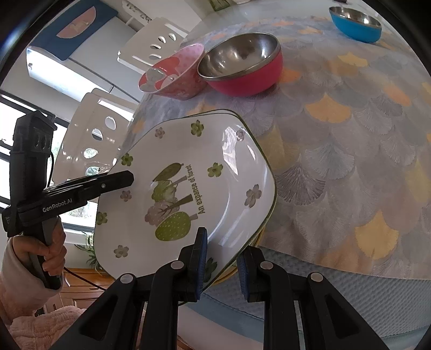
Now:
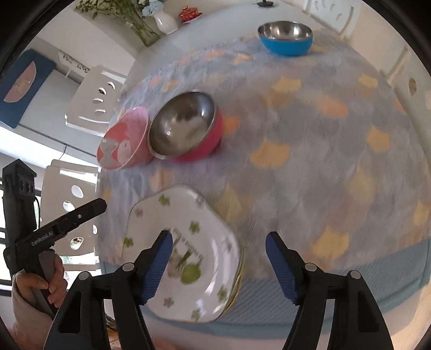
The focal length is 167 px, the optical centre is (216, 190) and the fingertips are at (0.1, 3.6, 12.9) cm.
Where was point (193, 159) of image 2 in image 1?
[242, 94]
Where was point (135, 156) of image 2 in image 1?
[180, 81]
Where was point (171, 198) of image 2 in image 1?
[205, 128]
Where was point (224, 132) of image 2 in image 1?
[281, 80]
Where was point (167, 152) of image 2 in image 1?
[216, 78]
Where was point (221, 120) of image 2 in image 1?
[281, 66]
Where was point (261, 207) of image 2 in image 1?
[309, 160]
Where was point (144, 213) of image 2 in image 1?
[164, 137]
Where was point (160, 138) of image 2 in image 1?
[212, 66]
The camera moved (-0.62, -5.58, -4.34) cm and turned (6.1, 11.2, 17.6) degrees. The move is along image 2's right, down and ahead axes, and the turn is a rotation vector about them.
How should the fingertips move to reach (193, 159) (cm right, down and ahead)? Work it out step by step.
Match in image 1: (242, 94)
Lens distortion: too large to triangulate
Depth by eye ~ 22.1 cm
Right of the camera = (x - centre x) * depth / focal length = (193 - 216) * 22.1 / 167 = -3.0 cm
Down from the camera = (y - centre y) * depth / focal length = (159 - 190) * 22.1 / 167 = -4.1 cm
Offset = (right, down, depth) - fingertips = (-3.0, -4.1, 22.1) - (0.1, 3.6, 12.9) = (-3.1, -7.7, 9.2) cm
Is that point where the fingertips would close? no
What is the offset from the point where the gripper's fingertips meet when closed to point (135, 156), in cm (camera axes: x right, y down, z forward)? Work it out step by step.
Match in image 1: (180, 81)
Lens distortion: too large to triangulate
Depth by eye ~ 24.2 cm
Right of the camera ~ -13.0 cm
Down from the camera ~ -5.5 cm
Offset = (right, down, depth) - fingertips = (-13.0, -5.5, 24.2) - (0.1, 3.6, 12.9) = (-13.1, -9.1, 11.3) cm
Is that point where the fingertips would close? no
